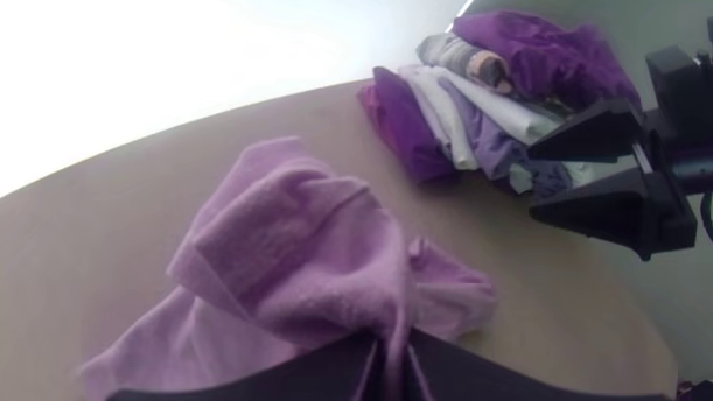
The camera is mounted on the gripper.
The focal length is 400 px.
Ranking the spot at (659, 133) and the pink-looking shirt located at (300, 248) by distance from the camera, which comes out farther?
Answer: the spot at (659, 133)
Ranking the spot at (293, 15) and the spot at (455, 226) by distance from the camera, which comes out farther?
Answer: the spot at (293, 15)
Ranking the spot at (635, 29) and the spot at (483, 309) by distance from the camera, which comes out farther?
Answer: the spot at (635, 29)
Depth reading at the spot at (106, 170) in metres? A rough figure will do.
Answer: 0.31 meters
